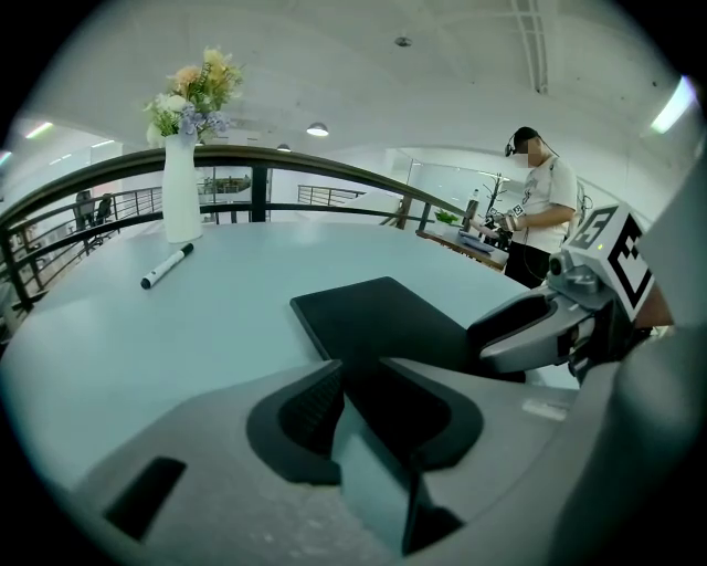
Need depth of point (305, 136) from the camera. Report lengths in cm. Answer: 451.5
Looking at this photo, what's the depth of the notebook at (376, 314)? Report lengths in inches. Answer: 6.0
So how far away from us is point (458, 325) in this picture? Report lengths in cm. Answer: 17.8
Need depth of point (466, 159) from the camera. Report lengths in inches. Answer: 126.5
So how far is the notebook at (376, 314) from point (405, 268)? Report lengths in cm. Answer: 22.7
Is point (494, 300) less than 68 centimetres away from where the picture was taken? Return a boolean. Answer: true
